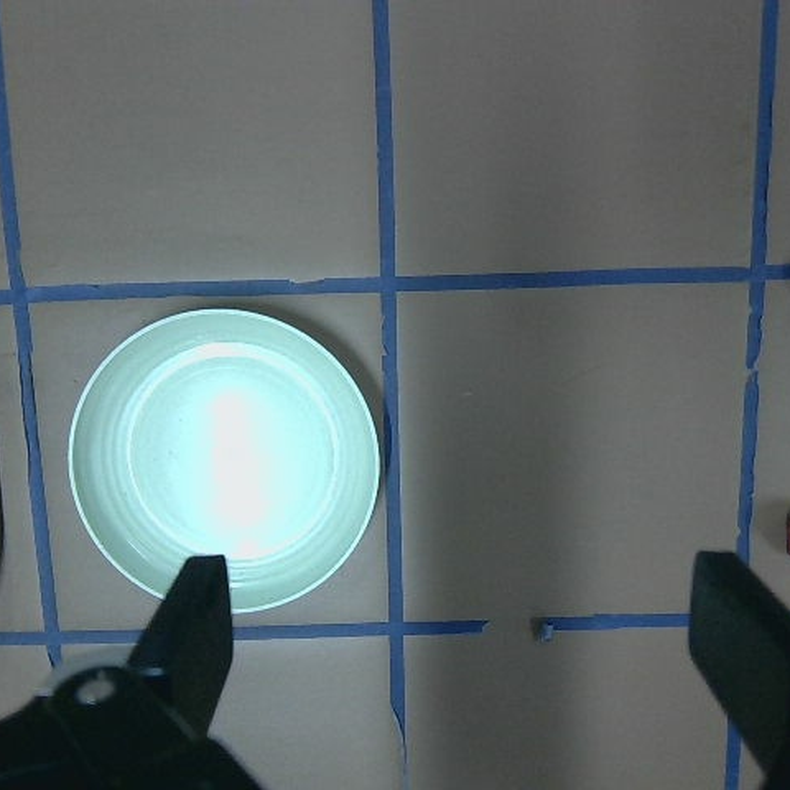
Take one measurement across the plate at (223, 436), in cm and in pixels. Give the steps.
True span: about 19.9 cm
Edge pixels: (71, 428), (378, 488)
Span in the image = sqrt((378 - 71)^2 + (488 - 428)^2) = 313 px
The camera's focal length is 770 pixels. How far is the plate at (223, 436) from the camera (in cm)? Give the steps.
Depth = focal length * true span / span in the image = 770 * 19.9 / 313 = 49.0 cm
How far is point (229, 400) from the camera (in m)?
0.497
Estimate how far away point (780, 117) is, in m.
0.479
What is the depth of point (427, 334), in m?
0.498
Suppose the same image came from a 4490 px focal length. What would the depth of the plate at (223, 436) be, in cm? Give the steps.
Depth = focal length * true span / span in the image = 4490 * 19.9 / 313 = 285.5 cm
